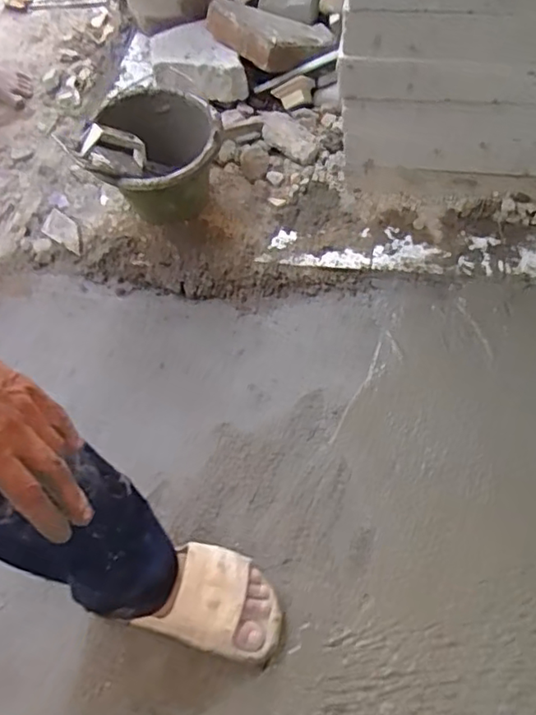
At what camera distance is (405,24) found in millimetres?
907

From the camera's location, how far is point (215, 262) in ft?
3.804

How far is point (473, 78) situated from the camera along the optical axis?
971 millimetres

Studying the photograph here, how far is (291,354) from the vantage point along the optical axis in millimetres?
1071

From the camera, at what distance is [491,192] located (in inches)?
45.86

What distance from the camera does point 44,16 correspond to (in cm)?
179.9

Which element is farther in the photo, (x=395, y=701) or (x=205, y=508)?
(x=205, y=508)

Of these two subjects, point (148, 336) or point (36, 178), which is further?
point (36, 178)

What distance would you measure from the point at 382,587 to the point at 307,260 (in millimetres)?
606

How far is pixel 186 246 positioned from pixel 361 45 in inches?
18.63

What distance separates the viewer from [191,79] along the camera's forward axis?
1319mm

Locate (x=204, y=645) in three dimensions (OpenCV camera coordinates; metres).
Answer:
(-0.081, 0.381, 0.807)

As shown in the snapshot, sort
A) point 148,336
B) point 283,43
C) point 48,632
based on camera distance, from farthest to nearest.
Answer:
point 283,43 → point 148,336 → point 48,632

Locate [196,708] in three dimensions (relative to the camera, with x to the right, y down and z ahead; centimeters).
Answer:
(-8.9, 45.7, 79.7)

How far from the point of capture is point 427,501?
35.31 inches

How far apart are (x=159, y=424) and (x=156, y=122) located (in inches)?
22.84

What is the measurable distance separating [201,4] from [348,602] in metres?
1.300

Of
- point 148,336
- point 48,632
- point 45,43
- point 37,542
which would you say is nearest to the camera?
point 37,542

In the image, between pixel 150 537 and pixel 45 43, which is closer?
pixel 150 537

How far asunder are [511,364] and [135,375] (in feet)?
2.183

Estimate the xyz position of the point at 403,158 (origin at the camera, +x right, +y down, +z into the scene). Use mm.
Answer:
(264, -383, 1133)

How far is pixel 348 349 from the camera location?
1052mm

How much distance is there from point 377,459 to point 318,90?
2.778ft
